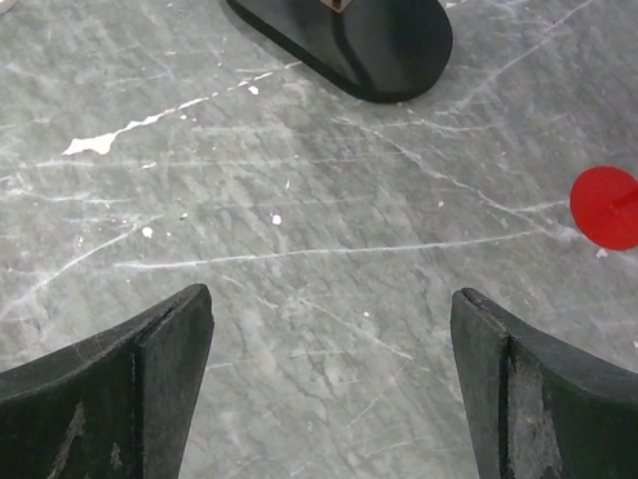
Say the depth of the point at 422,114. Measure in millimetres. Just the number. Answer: 424
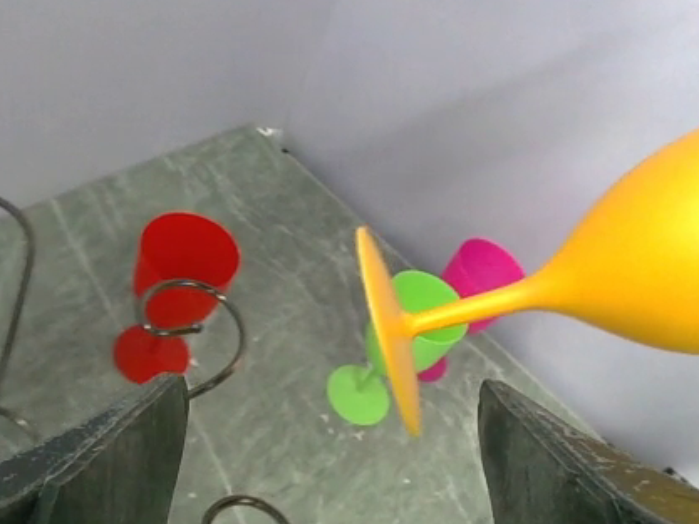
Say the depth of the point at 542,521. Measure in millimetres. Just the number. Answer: 103
